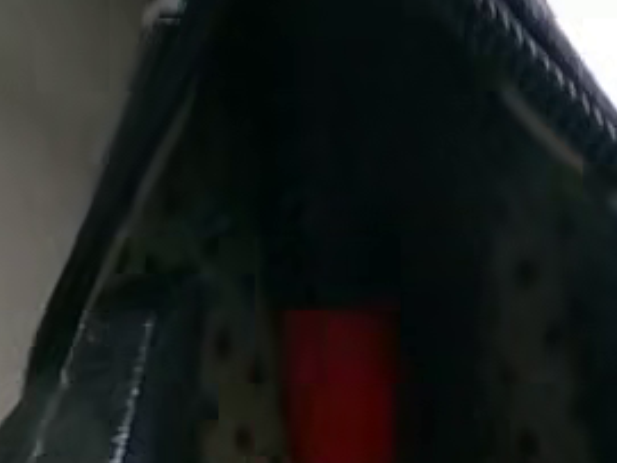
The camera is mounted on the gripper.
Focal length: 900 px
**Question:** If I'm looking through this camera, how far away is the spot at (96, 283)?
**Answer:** approximately 3 inches

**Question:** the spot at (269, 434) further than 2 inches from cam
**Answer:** yes

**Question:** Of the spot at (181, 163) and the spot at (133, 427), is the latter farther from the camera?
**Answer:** no

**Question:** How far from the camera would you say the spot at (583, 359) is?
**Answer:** approximately 3 inches

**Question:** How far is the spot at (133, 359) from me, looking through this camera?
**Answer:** approximately 3 inches

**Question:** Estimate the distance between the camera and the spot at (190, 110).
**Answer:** approximately 3 inches

